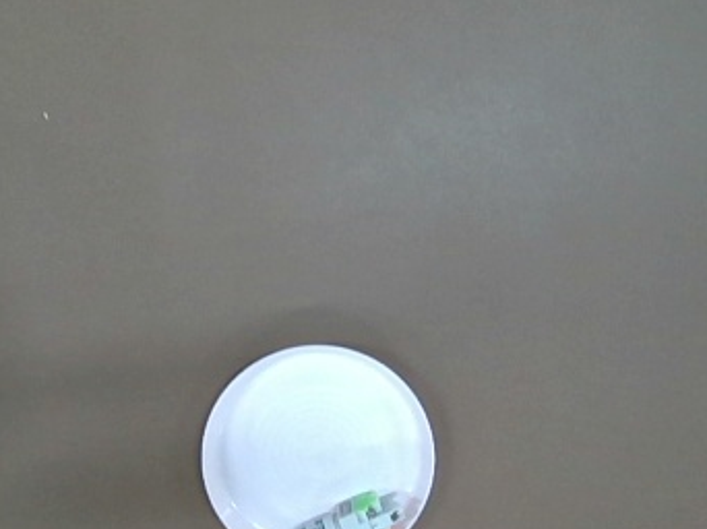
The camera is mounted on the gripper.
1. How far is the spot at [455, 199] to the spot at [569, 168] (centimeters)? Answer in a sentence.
A straight line from the spot at [455, 199] to the spot at [569, 168] would be 9.0 cm long.
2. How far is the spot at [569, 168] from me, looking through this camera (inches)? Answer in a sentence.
The spot at [569, 168] appears at a camera distance of 24.9 in.
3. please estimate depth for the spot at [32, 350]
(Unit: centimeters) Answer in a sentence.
The depth of the spot at [32, 350] is 62.8 cm.
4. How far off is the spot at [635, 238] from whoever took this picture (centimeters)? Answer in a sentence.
The range from the camera to the spot at [635, 238] is 63.7 cm.
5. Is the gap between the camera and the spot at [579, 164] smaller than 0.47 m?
nope
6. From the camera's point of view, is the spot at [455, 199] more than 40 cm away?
yep
